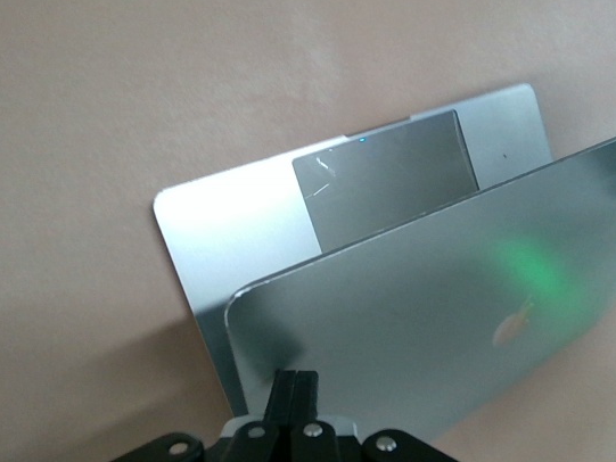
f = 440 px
Tell me the distance between the surface at [540, 16] and the surface at [300, 32]. Answer in inches. Leave out the unit. -> 8.6
From this vantage point, how far off is the surface at [540, 16], in inches? Leave out the unit. -> 13.8
Give me the range from the camera to the surface at [65, 373]. Answer in inches. Leave out the unit. -> 8.7
Roughly how much farther back than the surface at [300, 32] is the surface at [443, 48], in inches? Leave out the unit. -> 1.6
At what distance from the camera does the surface at [282, 133] appear, in inches? Leave out the unit. -> 10.5
Which is more close to camera, the surface at [202, 222] or the surface at [335, 451]? -> surface at [335, 451]
Can you measure the surface at [335, 451] to the surface at [282, 133], in inches? Leave out the unit. -> 7.7
Any idea how far the surface at [443, 48] is from the surface at [202, 222], in inches? Leave out the unit. -> 8.4
